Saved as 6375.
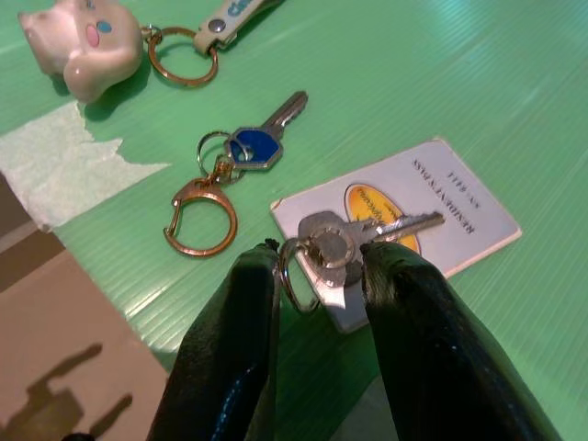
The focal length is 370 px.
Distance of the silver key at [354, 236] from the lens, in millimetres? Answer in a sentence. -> It's about 129 mm away.
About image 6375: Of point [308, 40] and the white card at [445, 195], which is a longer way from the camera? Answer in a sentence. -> The farther one is point [308, 40].
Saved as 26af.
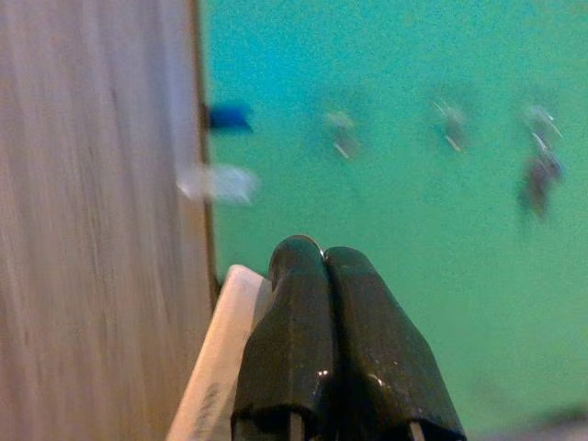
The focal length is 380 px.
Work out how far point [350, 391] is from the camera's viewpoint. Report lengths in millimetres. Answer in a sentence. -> The camera is 60 mm from point [350, 391].
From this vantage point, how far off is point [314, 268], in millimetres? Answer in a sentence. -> Point [314, 268] sits about 79 mm away.
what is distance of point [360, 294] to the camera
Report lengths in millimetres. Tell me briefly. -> 69 mm, roughly.
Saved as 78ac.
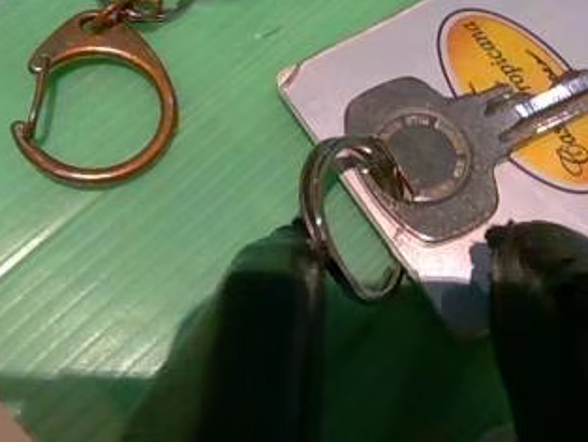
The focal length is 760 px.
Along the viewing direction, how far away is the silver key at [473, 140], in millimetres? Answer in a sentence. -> The camera is 117 mm from the silver key at [473, 140].
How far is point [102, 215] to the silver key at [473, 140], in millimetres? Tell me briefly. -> Around 58 mm, point to point.
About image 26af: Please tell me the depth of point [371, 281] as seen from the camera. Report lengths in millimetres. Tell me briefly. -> Roughly 75 mm from the viewpoint.
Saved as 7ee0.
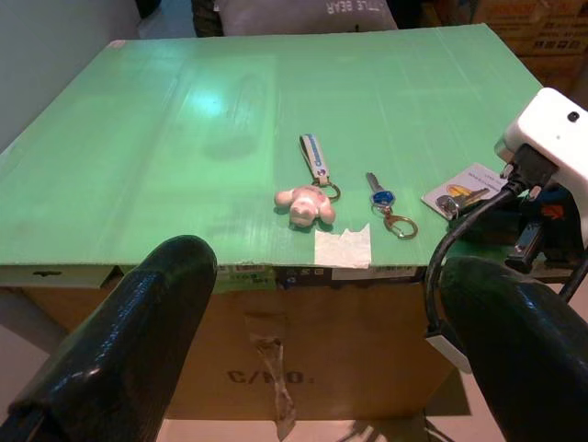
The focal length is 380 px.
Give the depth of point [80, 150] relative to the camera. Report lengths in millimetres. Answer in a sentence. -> Point [80, 150] sits about 404 mm away.
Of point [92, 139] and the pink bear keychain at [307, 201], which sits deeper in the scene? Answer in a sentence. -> That's point [92, 139].
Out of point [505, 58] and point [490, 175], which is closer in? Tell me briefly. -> Point [490, 175].
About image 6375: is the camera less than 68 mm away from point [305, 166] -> No
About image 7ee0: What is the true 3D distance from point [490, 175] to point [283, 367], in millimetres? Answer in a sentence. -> I'd say 344 mm.
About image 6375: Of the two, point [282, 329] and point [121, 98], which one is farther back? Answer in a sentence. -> Point [121, 98] lies farther out.
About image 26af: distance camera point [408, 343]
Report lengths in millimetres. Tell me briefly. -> Around 62 mm.
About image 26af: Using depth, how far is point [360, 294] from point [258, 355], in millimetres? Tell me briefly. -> Somewhere around 21 mm.
